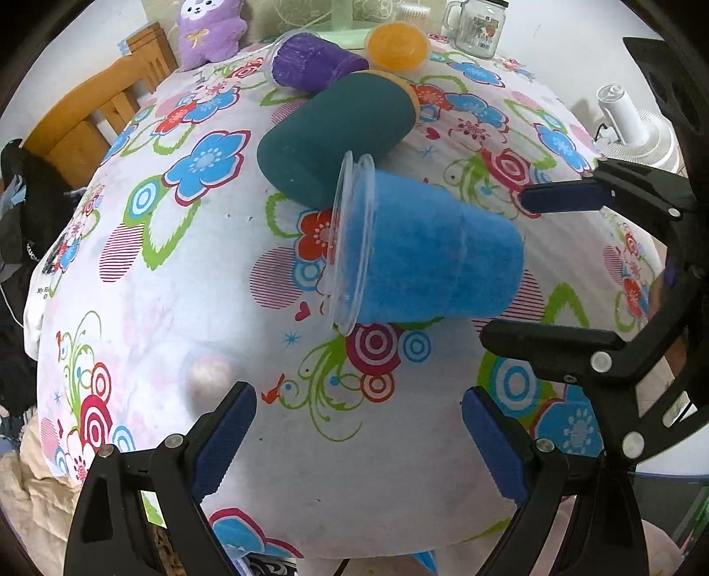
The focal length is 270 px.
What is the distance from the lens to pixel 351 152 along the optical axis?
0.128 meters

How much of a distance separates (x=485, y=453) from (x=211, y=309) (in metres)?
0.158

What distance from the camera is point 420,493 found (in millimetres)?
115

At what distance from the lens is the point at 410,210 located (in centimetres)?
8.8

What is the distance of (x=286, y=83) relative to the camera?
193 millimetres

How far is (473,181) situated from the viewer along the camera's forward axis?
0.176 meters

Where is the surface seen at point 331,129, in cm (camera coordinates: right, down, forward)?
(-1.4, -9.8, 12.5)

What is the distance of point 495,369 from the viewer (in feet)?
0.442

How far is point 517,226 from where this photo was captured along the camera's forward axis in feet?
0.538

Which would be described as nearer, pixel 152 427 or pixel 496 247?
pixel 496 247

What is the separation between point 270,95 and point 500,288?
0.296 m

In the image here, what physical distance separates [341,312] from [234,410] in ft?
0.185

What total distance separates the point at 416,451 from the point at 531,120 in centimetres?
35.9

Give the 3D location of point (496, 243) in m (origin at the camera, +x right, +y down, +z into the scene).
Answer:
(0.056, -0.026, 0.096)

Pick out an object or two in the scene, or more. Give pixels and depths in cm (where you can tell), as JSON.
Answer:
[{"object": "orange cup", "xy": [399, 46]}, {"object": "flowered tablecloth", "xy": [177, 283], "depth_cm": 15.0}, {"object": "dark teal cup", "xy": [336, 132], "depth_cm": 12.6}, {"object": "purple cup", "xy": [309, 61]}, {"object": "glass mug", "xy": [479, 26]}]

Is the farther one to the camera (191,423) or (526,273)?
(526,273)

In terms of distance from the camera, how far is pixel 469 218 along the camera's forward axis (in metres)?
0.095
